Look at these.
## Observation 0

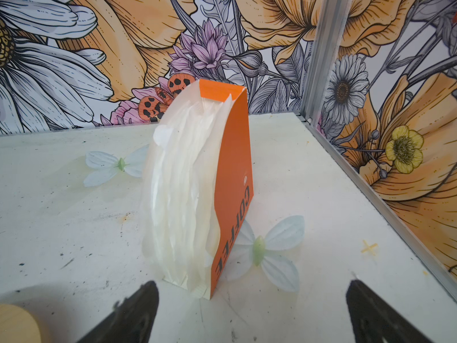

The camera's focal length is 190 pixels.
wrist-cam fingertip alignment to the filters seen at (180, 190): left by 5.3 centimeters / up by 1.7 centimeters
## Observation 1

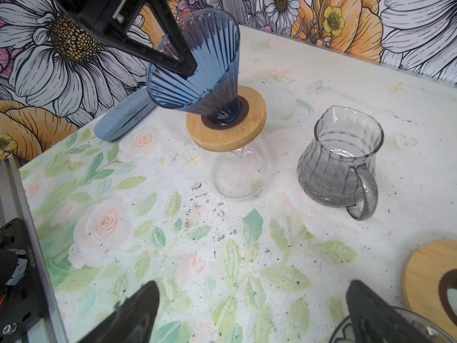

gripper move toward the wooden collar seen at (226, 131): left by 2.8 centimeters / up by 3.7 centimeters / forward by 15.8 centimeters
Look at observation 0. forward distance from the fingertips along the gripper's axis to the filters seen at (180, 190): 6.4 centimeters
